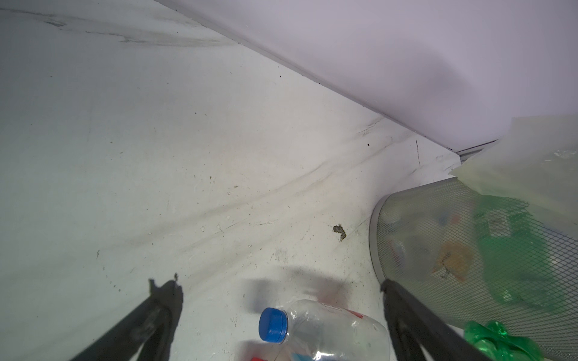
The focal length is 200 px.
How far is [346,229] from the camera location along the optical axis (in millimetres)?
361

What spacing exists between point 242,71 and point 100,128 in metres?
0.201

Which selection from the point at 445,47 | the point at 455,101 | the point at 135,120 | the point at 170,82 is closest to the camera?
the point at 135,120

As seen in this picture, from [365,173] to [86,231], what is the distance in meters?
0.427

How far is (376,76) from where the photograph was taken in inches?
16.91

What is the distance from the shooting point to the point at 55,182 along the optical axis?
0.624 ft

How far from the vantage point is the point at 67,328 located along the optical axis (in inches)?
6.89

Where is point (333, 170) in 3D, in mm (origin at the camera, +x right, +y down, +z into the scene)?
(91, -13, 377)

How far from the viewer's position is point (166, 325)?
0.083 m

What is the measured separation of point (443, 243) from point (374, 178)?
16.6cm

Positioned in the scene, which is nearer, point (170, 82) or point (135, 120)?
point (135, 120)

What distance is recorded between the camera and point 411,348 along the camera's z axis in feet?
0.263

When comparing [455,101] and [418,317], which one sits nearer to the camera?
[418,317]

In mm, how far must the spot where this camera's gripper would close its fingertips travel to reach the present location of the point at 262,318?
175

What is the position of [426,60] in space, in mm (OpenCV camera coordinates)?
(273, -210, 389)

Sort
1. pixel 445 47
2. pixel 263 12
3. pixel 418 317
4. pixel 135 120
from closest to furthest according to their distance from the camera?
pixel 418 317 < pixel 135 120 < pixel 263 12 < pixel 445 47

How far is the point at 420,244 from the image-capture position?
323 mm

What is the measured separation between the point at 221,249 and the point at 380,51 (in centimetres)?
41.5

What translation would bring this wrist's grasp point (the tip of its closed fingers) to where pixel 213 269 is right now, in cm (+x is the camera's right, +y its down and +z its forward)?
(-8.4, 5.1, 14.6)

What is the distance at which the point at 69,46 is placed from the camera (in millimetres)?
218

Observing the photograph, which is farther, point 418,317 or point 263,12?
point 263,12

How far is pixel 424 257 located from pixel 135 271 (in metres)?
0.386

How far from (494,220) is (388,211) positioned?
0.482 feet

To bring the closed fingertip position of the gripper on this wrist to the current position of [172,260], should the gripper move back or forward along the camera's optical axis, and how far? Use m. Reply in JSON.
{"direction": "forward", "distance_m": 0.128}

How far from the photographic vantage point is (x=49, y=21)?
0.214 meters

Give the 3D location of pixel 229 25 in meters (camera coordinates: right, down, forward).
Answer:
(-0.091, -0.235, 0.335)

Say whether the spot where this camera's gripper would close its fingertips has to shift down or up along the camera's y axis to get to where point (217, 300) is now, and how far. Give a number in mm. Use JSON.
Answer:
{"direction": "down", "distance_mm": 83}
